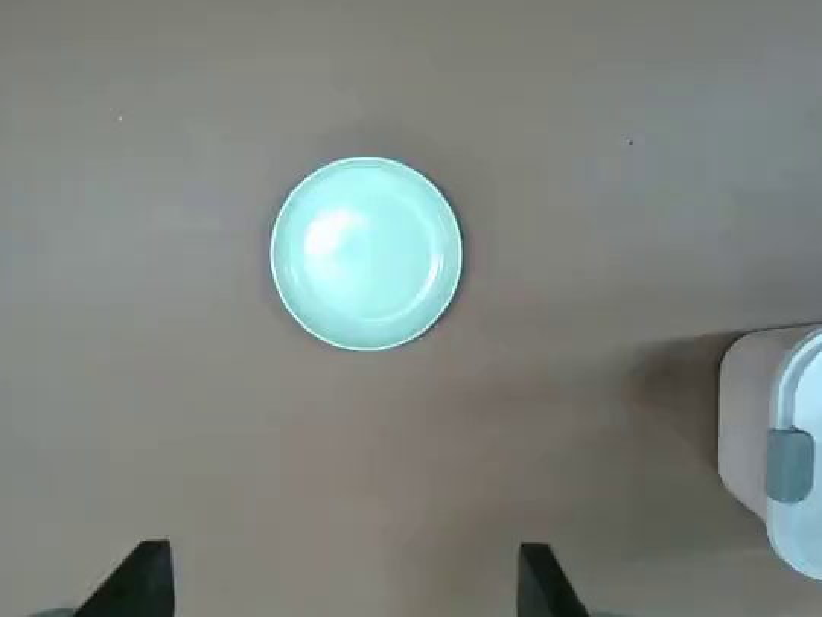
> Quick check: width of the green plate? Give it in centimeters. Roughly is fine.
20
